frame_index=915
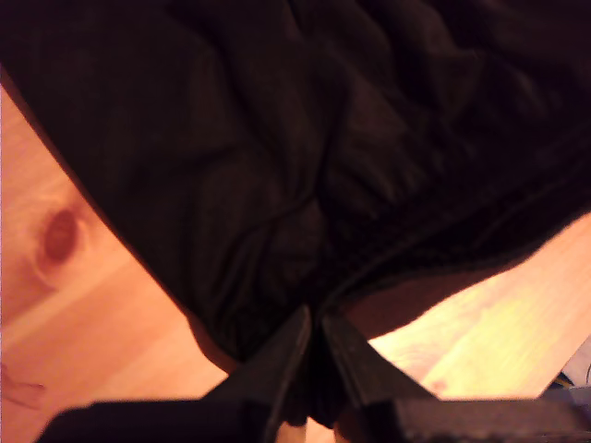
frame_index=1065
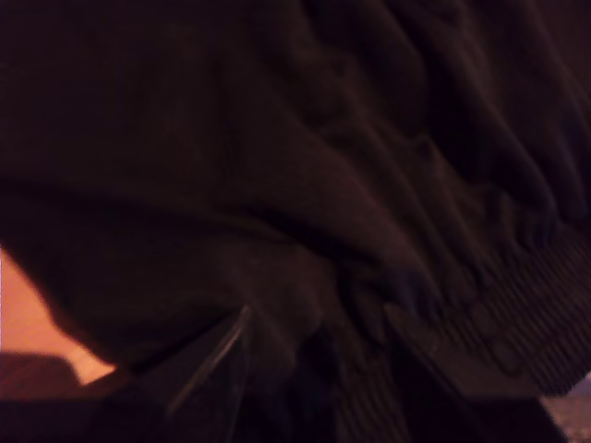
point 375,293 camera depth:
19.2 centimeters.
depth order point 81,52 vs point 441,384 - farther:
Point 81,52.
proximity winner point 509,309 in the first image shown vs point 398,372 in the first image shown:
Point 398,372 in the first image shown.
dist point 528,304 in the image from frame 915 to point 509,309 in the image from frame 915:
1.1 centimeters.
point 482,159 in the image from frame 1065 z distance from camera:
22.0 centimeters.
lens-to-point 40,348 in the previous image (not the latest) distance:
18.8 centimeters.
